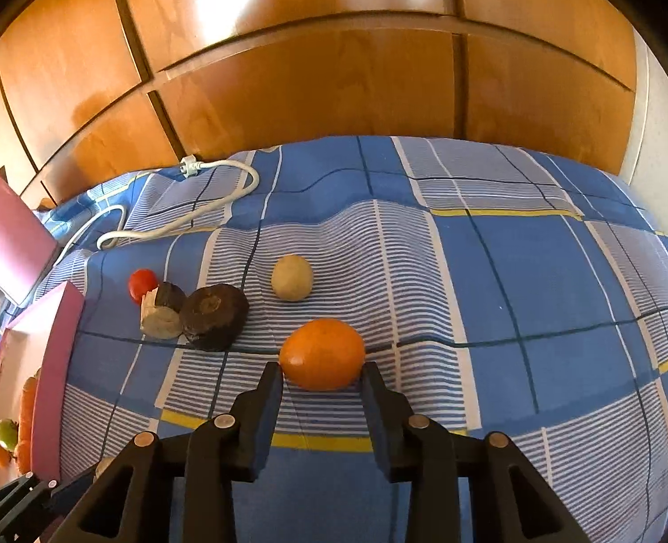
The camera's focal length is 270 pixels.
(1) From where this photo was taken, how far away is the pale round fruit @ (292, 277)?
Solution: 0.150m.
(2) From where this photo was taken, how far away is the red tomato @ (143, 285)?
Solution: 0.166m.
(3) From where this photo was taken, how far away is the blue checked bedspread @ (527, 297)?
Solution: 0.135m.
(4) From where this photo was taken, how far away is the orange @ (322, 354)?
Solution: 0.105m.
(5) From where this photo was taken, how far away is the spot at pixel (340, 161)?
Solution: 0.249m.
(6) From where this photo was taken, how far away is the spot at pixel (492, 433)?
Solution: 0.065m.
